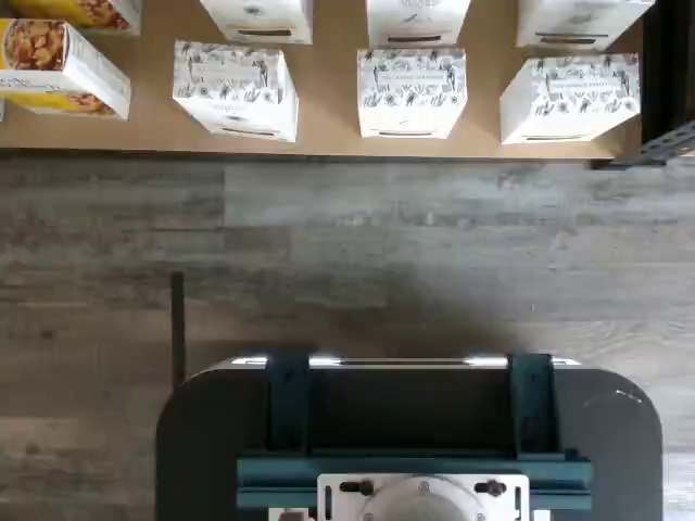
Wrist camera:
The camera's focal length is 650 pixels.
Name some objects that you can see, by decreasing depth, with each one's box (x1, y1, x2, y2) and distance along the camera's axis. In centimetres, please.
1. white floral box: [173, 40, 299, 142], 73.9 cm
2. white floral box: [357, 49, 467, 139], 73.7 cm
3. white floral box: [501, 54, 641, 143], 72.8 cm
4. yellow cereal box: [0, 18, 130, 119], 72.6 cm

